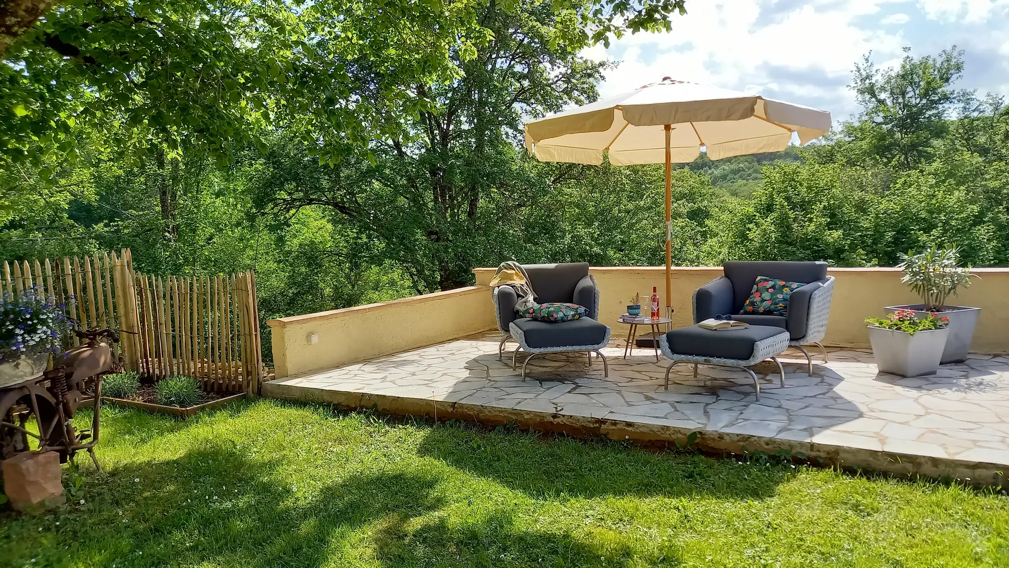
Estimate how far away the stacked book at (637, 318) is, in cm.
510.9
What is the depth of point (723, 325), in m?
4.35
